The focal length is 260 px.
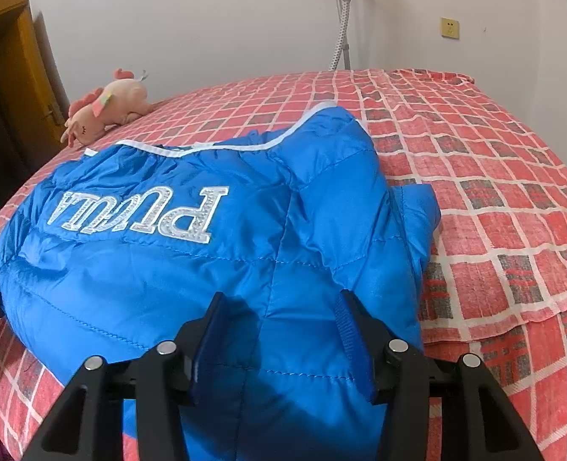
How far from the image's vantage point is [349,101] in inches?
16.52

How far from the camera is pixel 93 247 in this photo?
5.93 inches

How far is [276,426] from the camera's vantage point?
0.080 meters

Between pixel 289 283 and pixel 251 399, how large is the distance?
0.061 meters

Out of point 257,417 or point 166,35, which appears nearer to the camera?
point 257,417

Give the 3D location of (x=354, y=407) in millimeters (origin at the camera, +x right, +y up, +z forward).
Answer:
(28, -70, 83)

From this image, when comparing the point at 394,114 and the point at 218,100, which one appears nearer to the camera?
the point at 394,114

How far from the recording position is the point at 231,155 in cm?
22.1

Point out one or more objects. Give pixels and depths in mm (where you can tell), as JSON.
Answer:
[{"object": "blue puffer jacket", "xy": [205, 247], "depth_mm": 145}, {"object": "pink plush toy", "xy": [106, 114], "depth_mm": 597}, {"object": "white stand", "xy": [341, 6]}, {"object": "bed", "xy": [514, 205]}]

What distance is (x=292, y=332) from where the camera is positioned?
0.112 metres

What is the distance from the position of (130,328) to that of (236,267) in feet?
0.216

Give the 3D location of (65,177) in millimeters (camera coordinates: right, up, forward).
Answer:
(-283, 70, 244)

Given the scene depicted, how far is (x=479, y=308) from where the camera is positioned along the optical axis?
13.2 cm

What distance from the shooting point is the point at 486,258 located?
0.512 feet

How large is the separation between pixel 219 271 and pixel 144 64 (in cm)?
148.3

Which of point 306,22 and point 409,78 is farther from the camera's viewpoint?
point 306,22

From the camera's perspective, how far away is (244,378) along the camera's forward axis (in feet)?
0.312

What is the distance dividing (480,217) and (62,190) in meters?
0.456
